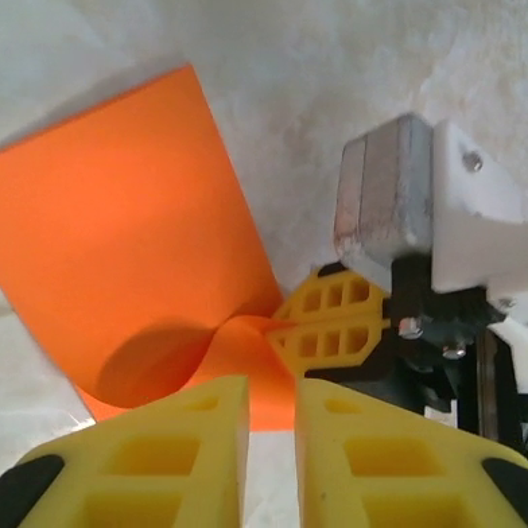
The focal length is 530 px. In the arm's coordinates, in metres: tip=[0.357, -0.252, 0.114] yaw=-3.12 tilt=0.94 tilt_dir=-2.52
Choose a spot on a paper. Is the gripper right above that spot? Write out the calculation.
Paper: at (116, 232)
Where the gripper would land: (28, 326)
Offset right in the picture ≈ 0.030 m
Offset up in the picture ≈ 0.027 m
Picture right, in the arm's axes = (cos(yaw), sin(yaw)) = (cos(-3.12), sin(-3.12)) = (-1.000, -0.022)
Picture up, in the arm's axes = (-sin(yaw), cos(yaw)) = (0.022, -1.000)
Move = offset right · picture right + offset up · picture up = 0.030 · (-1.000, -0.022) + 0.027 · (0.022, -1.000) = (-0.029, -0.028) m
Target = tip + move = (0.357, -0.252) + (-0.029, -0.028) = (0.328, -0.280) m
Distance to move = √((-0.029)² + (-0.028)²) = 0.040 m
Lined up (within 0.02 m)? 0.040 ≥ 0.02, so no
